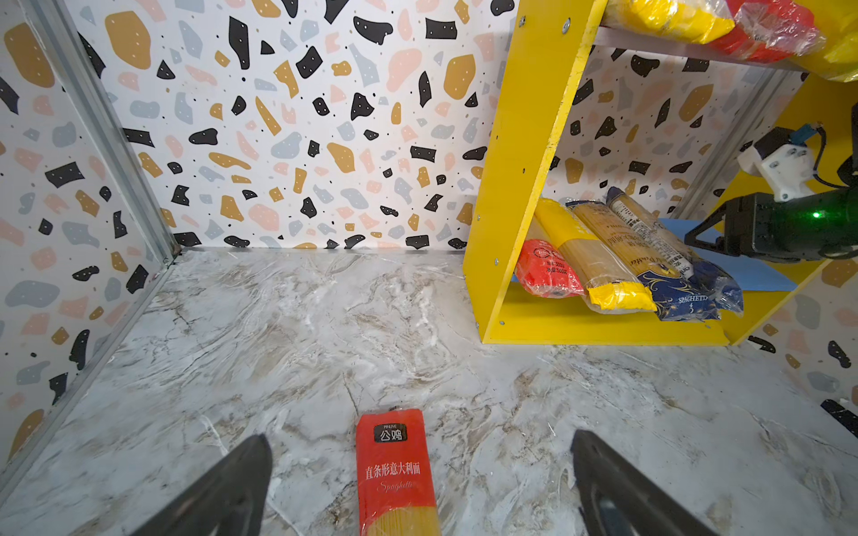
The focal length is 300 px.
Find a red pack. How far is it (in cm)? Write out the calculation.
Location: (394, 467)
Opposite edges: (357, 476), (431, 472)
Span in pixels = sqrt((431 - 357)^2 + (476 - 472)^2) = 74 px
Actual span: about 8.2 cm
Depth = focal length * actual span / span in pixels = 300 * 8.2 / 74 = 33.2 cm
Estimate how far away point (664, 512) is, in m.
0.06
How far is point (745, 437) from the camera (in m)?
0.45
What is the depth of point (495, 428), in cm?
41.2
